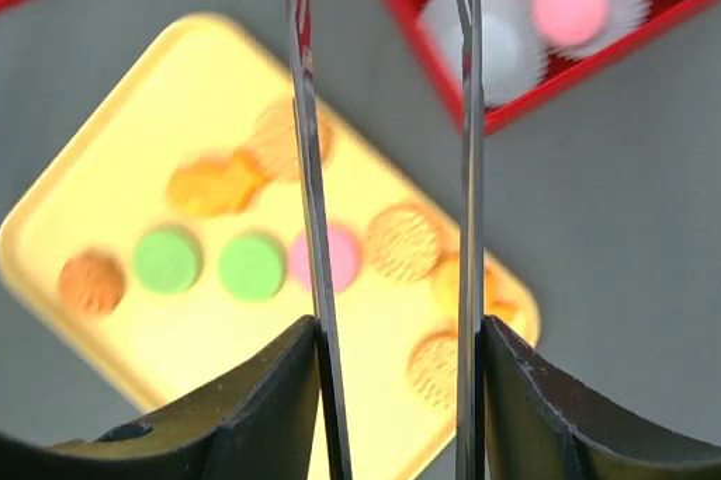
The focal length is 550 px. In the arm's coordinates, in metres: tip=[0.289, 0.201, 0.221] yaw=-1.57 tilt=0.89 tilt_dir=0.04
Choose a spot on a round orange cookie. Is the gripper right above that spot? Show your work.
Round orange cookie: pixel (93, 281)
Spot straight below the gripper: (416, 288)
Error right in the picture ≈ -0.207 m
Error up in the picture ≈ 0.002 m
Picture right, in the arm's axes = (cos(yaw), sin(yaw)) = (cos(-1.57), sin(-1.57)) = (0.001, -1.000)
Picture up, in the arm's axes = (-sin(yaw), cos(yaw)) = (1.000, 0.001)
Move = error right * picture right + error up * picture up = -0.207 * (0.001, -1.000) + 0.002 * (1.000, 0.001) = (0.002, 0.207) m
Goal = tip + move = (0.289, 0.201) + (0.002, 0.207) = (0.291, 0.408) m
Length of the move = sqrt(0.002^2 + 0.207^2) = 0.207 m
Lined up (within 0.02 m)? 0.207 >= 0.02, so no
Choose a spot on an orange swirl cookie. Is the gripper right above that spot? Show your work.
Orange swirl cookie: pixel (270, 145)
Spot straight below the gripper: (416, 288)
Error right in the picture ≈ -0.092 m
Error up in the picture ≈ 0.088 m
Picture right, in the arm's axes = (cos(yaw), sin(yaw)) = (cos(-1.57), sin(-1.57)) = (0.001, -1.000)
Picture up, in the arm's axes = (-sin(yaw), cos(yaw)) = (1.000, 0.001)
Move = error right * picture right + error up * picture up = -0.092 * (0.001, -1.000) + 0.088 * (1.000, 0.001) = (0.088, 0.092) m
Goal = tip + move = (0.289, 0.201) + (0.088, 0.092) = (0.377, 0.293) m
Length of the move = sqrt(0.088^2 + 0.092^2) = 0.127 m
Lined up (within 0.02 m)? 0.127 >= 0.02, so no
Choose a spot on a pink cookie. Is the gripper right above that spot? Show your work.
Pink cookie: pixel (571, 9)
Spot straight below the gripper: (416, 288)
Error right in the picture ≈ 0.089 m
Error up in the picture ≈ 0.165 m
Picture right, in the arm's axes = (cos(yaw), sin(yaw)) = (cos(-1.57), sin(-1.57)) = (0.001, -1.000)
Picture up, in the arm's axes = (-sin(yaw), cos(yaw)) = (1.000, 0.001)
Move = error right * picture right + error up * picture up = 0.089 * (0.001, -1.000) + 0.165 * (1.000, 0.001) = (0.165, -0.089) m
Goal = tip + move = (0.289, 0.201) + (0.165, -0.089) = (0.454, 0.112) m
Length of the move = sqrt(0.165^2 + (-0.089)^2) = 0.187 m
Lined up (within 0.02 m)? 0.187 >= 0.02, so no
